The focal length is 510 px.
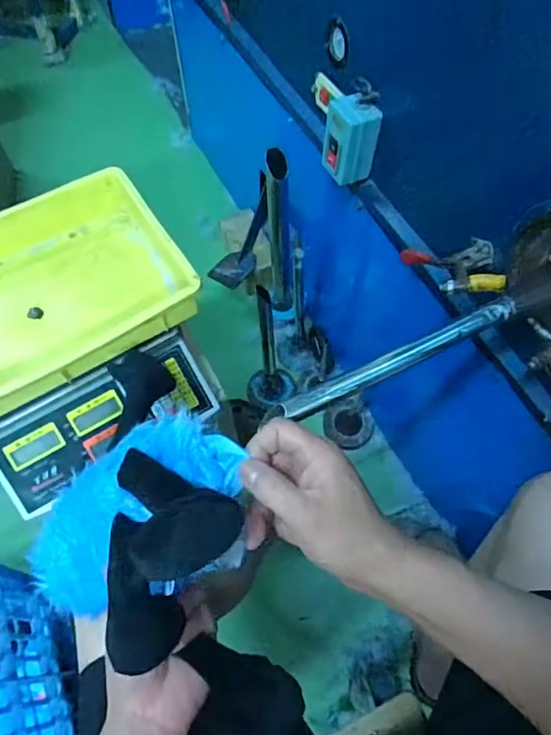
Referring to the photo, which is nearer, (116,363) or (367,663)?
(116,363)

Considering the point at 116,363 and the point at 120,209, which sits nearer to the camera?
the point at 116,363

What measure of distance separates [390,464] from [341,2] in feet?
2.57

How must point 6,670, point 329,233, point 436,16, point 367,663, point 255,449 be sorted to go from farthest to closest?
point 329,233
point 367,663
point 6,670
point 436,16
point 255,449

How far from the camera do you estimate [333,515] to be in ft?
1.10

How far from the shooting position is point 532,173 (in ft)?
1.66

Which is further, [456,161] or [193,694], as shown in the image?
[456,161]

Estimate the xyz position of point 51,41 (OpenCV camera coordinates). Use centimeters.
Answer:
(-75.1, -109.5, 170.3)

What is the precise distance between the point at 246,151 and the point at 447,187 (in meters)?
0.86

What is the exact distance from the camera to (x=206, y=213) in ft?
4.56

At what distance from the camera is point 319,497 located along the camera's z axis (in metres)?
0.34

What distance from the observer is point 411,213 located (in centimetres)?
69.4

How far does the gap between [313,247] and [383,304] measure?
198 mm

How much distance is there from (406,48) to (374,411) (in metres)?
0.64

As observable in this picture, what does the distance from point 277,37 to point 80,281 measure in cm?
51.6

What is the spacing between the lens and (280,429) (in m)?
0.36

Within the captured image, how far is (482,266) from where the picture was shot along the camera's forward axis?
56.8 cm

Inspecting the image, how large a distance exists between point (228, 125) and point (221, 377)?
2.257 feet

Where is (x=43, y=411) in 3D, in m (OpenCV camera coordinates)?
(-0.267, 0.050, 0.584)

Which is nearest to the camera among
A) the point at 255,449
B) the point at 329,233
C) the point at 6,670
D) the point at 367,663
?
the point at 255,449

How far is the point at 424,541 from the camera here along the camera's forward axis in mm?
926

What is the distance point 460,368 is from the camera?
0.89 meters

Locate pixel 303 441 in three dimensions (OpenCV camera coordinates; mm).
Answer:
(20, 52, 354)
